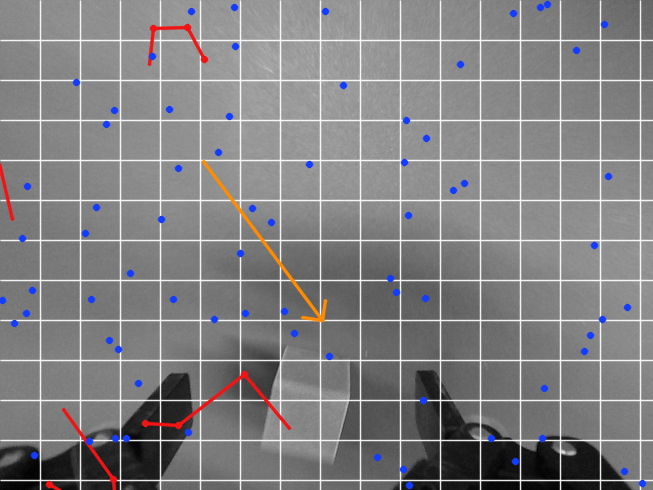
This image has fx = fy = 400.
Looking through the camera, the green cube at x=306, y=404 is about 169 mm away.
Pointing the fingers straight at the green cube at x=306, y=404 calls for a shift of 0 mm to the right and 5 mm down.
